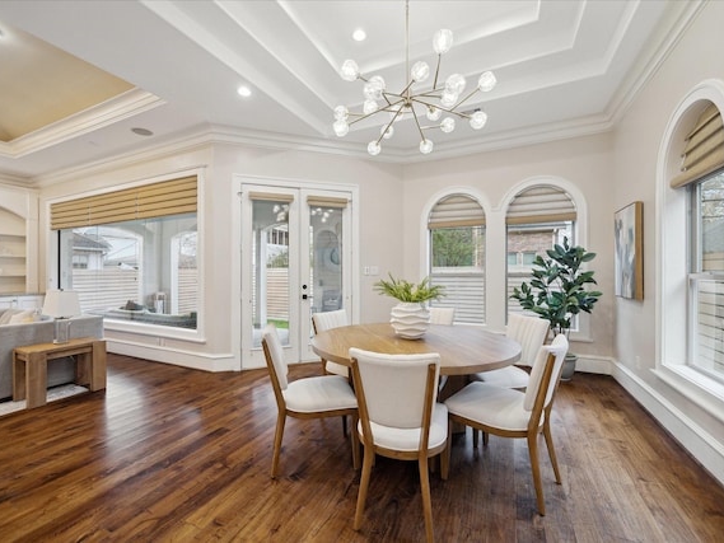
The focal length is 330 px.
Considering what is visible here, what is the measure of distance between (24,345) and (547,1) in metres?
5.32

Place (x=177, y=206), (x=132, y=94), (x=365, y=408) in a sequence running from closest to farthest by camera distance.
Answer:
1. (x=365, y=408)
2. (x=132, y=94)
3. (x=177, y=206)

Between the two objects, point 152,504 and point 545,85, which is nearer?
point 152,504

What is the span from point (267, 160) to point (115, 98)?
1689 millimetres

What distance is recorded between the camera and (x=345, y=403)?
197cm

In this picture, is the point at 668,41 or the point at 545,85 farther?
the point at 545,85

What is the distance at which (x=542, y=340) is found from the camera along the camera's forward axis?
8.23 feet

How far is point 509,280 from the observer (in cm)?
432

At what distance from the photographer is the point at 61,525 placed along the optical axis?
1559 millimetres

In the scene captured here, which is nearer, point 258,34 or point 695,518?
point 695,518

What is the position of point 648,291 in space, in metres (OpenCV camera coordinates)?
(2.44, 0.17, 2.88)

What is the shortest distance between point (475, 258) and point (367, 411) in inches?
134

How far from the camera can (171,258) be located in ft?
15.3

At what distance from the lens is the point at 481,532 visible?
1524mm

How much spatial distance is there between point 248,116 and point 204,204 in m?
1.18

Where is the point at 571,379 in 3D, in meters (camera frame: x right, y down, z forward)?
(2.27, 1.17, 3.64)

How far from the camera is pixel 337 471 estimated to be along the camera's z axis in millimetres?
2002

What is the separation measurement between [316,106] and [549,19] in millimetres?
2254

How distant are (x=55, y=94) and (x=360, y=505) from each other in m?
5.16

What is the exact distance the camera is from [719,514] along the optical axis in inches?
65.0

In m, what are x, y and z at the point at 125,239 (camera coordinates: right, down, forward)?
(-3.63, -0.49, 5.08)

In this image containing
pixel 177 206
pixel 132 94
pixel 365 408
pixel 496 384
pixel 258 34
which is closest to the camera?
pixel 365 408

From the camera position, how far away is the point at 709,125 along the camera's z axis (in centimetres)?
215
